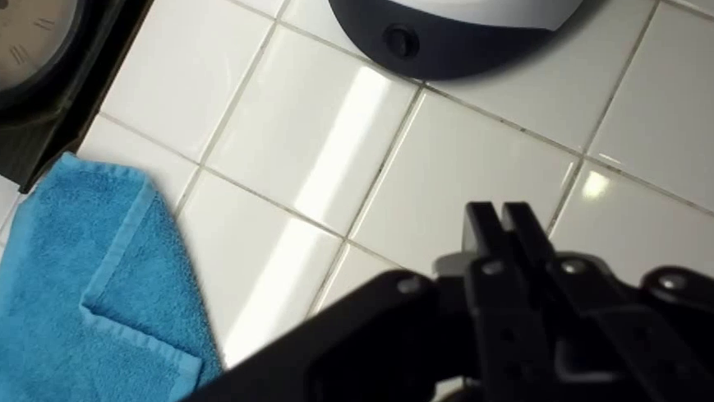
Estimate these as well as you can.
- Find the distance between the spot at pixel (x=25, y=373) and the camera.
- 42 centimeters.
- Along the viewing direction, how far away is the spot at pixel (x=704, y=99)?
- 35 centimeters.
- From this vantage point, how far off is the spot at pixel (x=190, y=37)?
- 43 centimeters.
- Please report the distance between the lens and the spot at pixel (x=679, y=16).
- 36 centimeters.
